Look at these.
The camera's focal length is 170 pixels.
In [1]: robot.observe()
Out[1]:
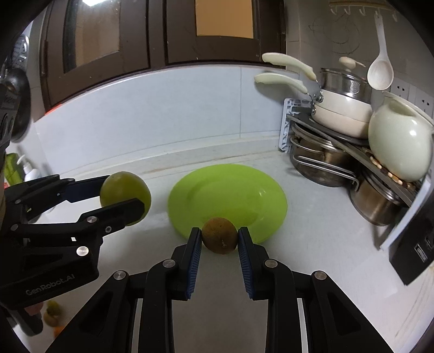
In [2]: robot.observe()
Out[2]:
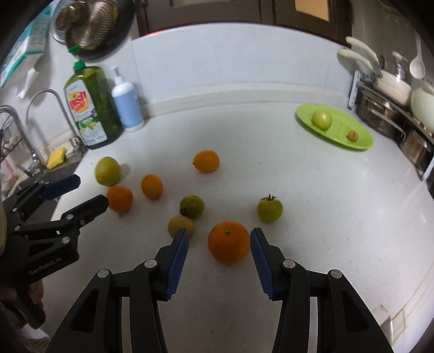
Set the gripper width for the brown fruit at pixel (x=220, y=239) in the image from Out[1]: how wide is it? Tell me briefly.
2.5 centimeters or so.
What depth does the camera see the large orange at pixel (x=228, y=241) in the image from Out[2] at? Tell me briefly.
I'd say 14.3 centimeters.
